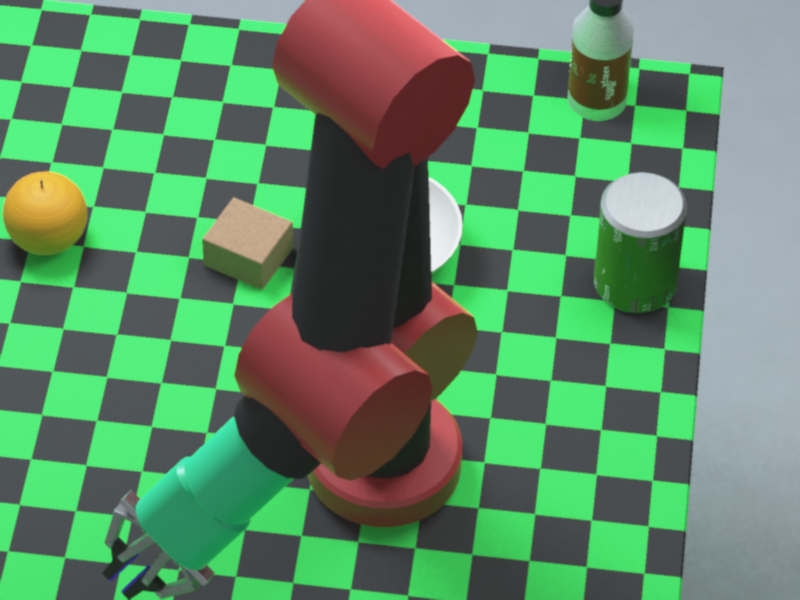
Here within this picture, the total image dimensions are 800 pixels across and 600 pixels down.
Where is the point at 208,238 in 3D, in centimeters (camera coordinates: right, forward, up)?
(-16.8, 275.2, 5.4)

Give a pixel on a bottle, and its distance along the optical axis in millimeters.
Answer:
(600, 60), 2835 millimeters

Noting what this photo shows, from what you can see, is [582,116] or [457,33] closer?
[582,116]

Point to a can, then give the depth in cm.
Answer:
[639,242], 267.4 cm

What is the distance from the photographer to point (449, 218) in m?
2.782

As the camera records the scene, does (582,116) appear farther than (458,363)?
Yes

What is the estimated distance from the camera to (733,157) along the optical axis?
3838 millimetres

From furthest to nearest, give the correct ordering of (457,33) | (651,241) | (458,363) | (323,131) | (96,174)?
(457,33), (96,174), (651,241), (458,363), (323,131)

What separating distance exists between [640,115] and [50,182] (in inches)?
21.87

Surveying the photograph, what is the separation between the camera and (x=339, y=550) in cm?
258.8

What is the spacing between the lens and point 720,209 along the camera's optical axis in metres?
3.784

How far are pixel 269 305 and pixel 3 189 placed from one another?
0.278 m

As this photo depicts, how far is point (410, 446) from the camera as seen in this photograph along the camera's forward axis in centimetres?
256.8

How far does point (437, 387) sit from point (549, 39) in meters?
1.521

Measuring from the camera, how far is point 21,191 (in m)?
2.747

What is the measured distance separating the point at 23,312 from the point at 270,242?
225 millimetres

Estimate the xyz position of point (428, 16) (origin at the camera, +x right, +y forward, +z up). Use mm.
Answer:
(36, 3984, 361)

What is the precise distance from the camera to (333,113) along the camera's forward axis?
2.225 metres

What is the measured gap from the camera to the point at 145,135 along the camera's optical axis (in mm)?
2879
